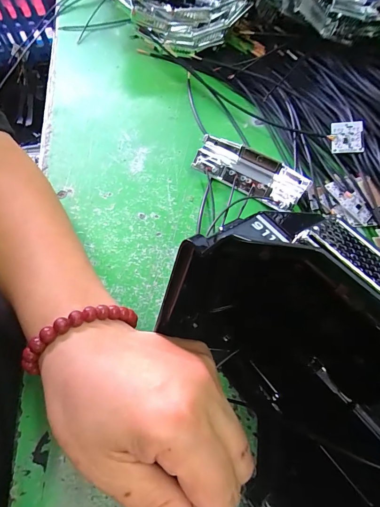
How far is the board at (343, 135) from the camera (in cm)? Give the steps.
Edges: (327, 137), (363, 137)
True span ≈ 3.1 cm
Span in pixels = 363 - 327 = 36 px
Focal length ≈ 330 px
Depth = focal length * true span / span in pixels = 330 * 3.1 / 36 = 28.4 cm
